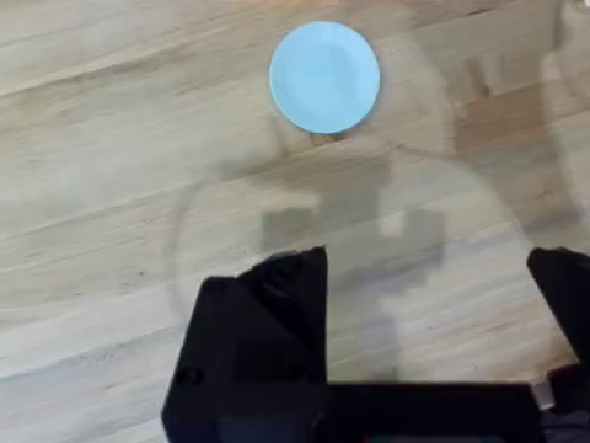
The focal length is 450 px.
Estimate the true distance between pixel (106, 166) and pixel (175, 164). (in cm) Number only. 7.0
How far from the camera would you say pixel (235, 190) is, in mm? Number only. 480
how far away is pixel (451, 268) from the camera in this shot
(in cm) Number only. 48.4
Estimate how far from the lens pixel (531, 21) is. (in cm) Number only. 47.1
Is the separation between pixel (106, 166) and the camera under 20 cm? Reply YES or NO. NO
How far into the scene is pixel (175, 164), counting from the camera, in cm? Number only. 47.8
